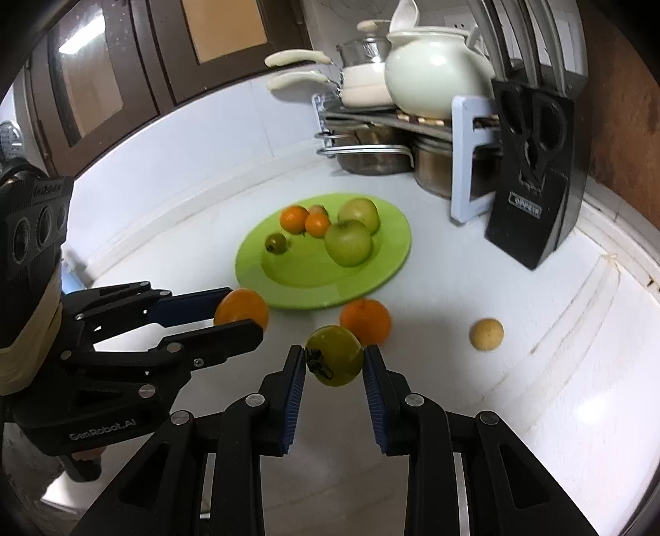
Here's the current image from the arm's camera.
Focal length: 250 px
Input: how far away is the small round tan fruit at (x=487, y=334) from the small round green tomato at (x=335, y=355)
Reply in plain English.
Output: The distance from the small round green tomato at (x=335, y=355) to the small round tan fruit at (x=487, y=334) is 13.8 centimetres.
Input: whats closer to the camera the small round green tomato at (x=335, y=355) or the small round tan fruit at (x=487, y=334)
Reply in plain English.
Output: Depth-wise, of the small round green tomato at (x=335, y=355) and the small round tan fruit at (x=487, y=334), the nearer is the small round green tomato.
Input: Need depth of point (x=279, y=105) from the camera. Reply in plain English.
Output: Along the camera's viewing axis, point (x=279, y=105) is 45.2 centimetres out.
Input: From the camera's point of view, which is nearer: point (x=289, y=363) or point (x=331, y=151)? Reply in plain English.
Output: Comparing how far point (x=289, y=363) and point (x=331, y=151) are from the camera, the nearer is point (x=289, y=363).
